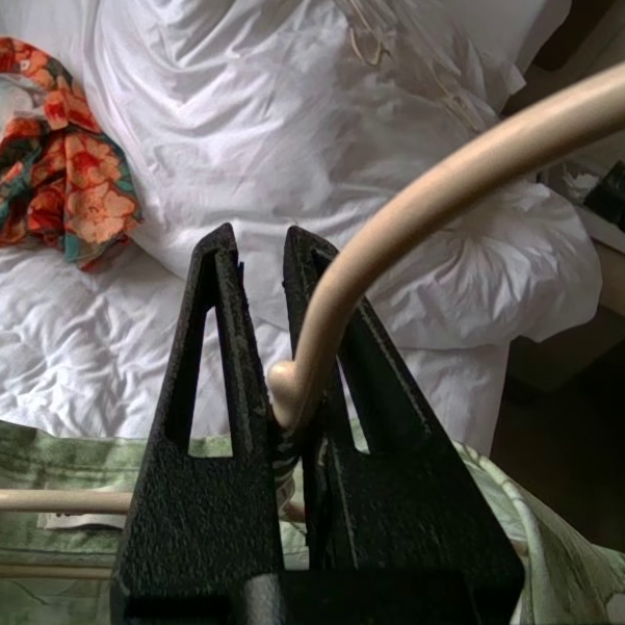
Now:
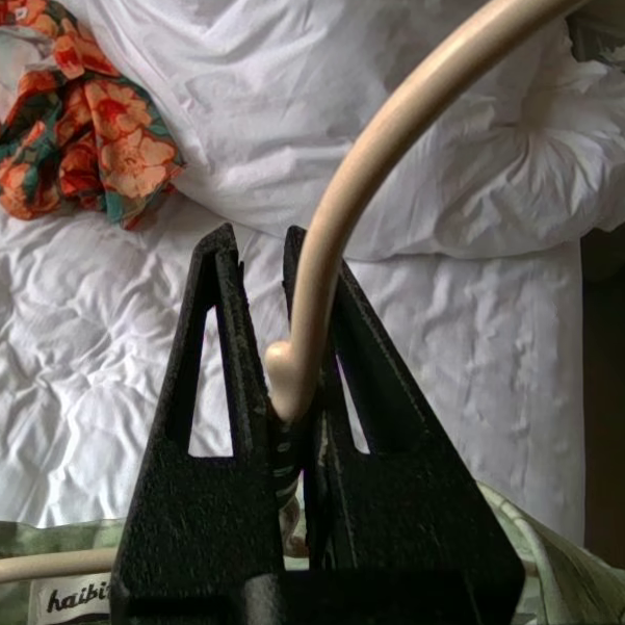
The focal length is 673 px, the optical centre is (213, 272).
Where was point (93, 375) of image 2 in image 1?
[22, 397]
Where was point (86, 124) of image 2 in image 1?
[60, 171]
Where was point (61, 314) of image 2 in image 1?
[5, 337]
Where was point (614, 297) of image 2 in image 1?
[562, 411]
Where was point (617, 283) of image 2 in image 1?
[567, 397]
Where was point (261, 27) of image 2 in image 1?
[227, 110]
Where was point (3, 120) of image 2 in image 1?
out of view
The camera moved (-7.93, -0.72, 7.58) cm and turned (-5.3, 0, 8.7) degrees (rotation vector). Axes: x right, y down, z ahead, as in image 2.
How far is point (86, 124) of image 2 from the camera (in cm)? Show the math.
Same point in image 1: (60, 171)
Lens distortion: small
Corrected for the turn = (60, 171) rotated by (5.3, 0, -8.7) degrees = (39, 131)
Disparity in x = 39 - 86 = -47 px
Pixels from centre = 39 - 213 = -174 px
Depth = (focal length * move right - pixels from centre * move ahead) / disparity = (673 * (-7.93) - (-174) * 7.58) / (-47) = (-5336.89 - (-1318.92)) / (-47) = -4017.97 / (-47) = 85.5 cm
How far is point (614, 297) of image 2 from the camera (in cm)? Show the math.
Same point in image 1: (562, 411)
Lens distortion: small
Corrected for the turn = (562, 411) rotated by (5.3, 0, -8.7) degrees = (570, 294)
Disparity in x = 570 - 614 = -44 px
Pixels from centre = 570 - 213 = 357 px
Depth = (focal length * move right - pixels from centre * move ahead) / disparity = (673 * (-7.93) - 357 * 7.58) / (-44) = (-5336.89 - 2706.06) / (-44) = -8042.95 / (-44) = 182.8 cm
